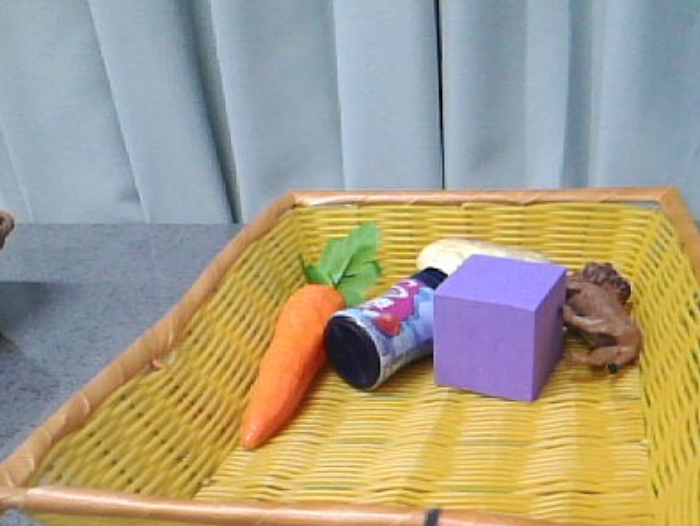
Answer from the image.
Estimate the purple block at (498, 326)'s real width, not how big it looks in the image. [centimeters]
About 7.5 centimeters, judging by the image.
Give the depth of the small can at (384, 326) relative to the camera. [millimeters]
I'd estimate 494 millimeters.
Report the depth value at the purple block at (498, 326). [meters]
About 0.473 meters from the camera.
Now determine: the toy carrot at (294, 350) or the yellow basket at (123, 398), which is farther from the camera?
The toy carrot lies farther out.
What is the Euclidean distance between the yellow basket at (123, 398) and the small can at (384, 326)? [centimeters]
Straight line: 15.2 centimeters.
